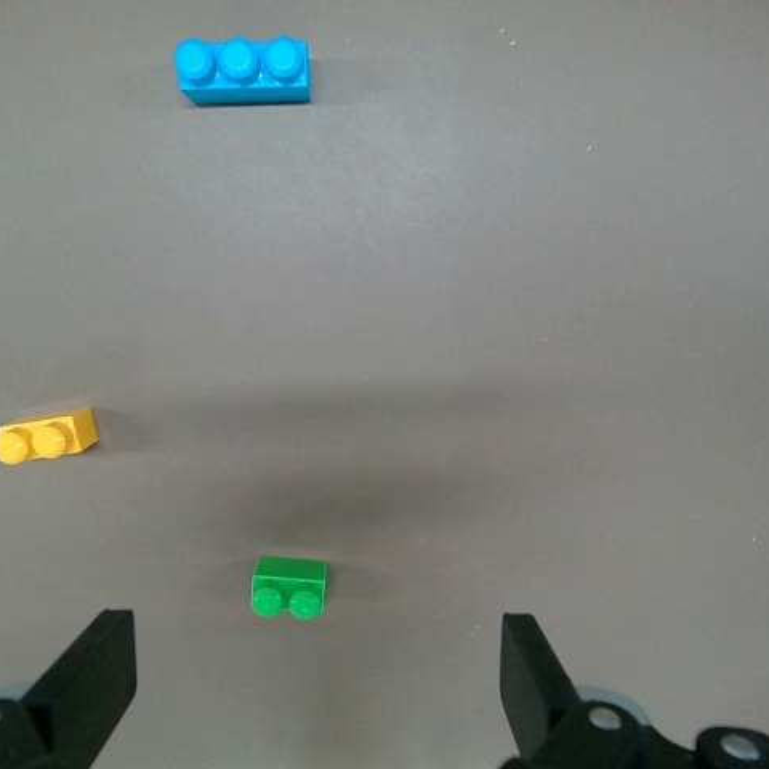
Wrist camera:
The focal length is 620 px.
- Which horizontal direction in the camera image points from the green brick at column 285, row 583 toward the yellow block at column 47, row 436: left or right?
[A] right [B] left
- [B]
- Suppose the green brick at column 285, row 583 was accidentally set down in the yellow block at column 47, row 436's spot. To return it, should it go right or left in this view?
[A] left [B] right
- [B]
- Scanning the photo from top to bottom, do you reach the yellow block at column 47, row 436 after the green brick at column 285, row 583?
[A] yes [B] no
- [B]
